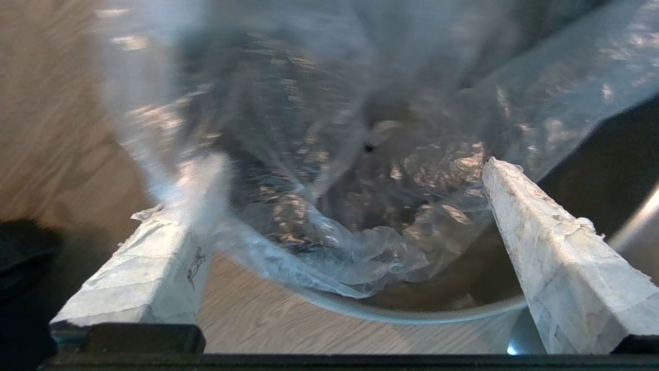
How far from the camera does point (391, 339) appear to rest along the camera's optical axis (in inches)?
18.12

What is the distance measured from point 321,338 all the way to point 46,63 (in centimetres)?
51.5

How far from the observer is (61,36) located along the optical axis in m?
0.418

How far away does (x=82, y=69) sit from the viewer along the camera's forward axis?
1.387ft

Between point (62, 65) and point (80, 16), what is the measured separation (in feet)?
0.216

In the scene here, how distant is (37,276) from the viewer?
0.441 meters

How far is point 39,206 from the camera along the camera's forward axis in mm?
449

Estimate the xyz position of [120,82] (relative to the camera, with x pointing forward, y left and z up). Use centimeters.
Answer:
(42.3, 26.9, 13.3)

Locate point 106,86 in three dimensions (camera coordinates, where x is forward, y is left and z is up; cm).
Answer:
(42.5, 28.8, 12.9)

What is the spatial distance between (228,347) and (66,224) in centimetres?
28.2

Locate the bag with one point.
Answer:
(329, 155)

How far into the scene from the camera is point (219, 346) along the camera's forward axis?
1.553 ft

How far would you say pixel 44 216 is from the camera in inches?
17.75

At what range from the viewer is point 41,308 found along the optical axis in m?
0.455

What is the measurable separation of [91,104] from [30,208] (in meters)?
0.170
